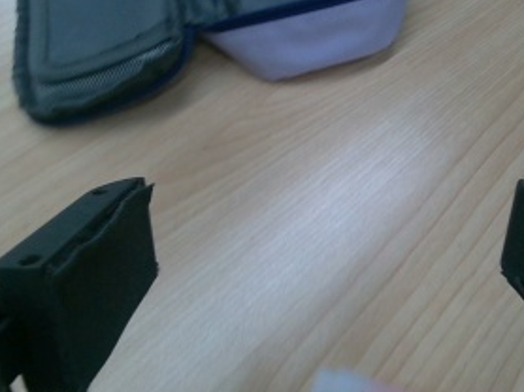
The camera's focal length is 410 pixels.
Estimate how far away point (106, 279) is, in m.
0.08
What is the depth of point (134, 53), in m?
0.21
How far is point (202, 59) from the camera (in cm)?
24.4
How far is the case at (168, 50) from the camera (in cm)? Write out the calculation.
Real size ≈ 20.4 cm
Endpoints: (16, 50), (379, 50)
Apparent size = 379 − 16 = 363 px
Distance = focal length × real size ÷ apparent size = 410 × 20.4 ÷ 363 = 23.0 cm
